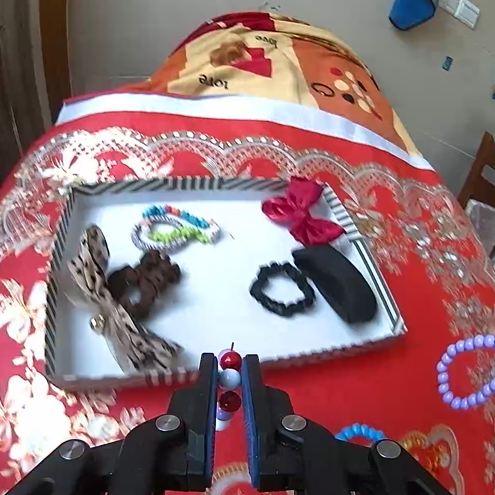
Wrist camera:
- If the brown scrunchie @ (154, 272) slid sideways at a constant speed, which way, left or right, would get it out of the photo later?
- right
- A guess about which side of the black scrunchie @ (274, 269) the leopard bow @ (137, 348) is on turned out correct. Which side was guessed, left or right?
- left
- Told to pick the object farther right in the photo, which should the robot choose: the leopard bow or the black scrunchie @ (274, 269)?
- the black scrunchie
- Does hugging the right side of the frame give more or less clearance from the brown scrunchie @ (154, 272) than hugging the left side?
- more
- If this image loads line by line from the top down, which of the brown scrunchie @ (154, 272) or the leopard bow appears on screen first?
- the brown scrunchie
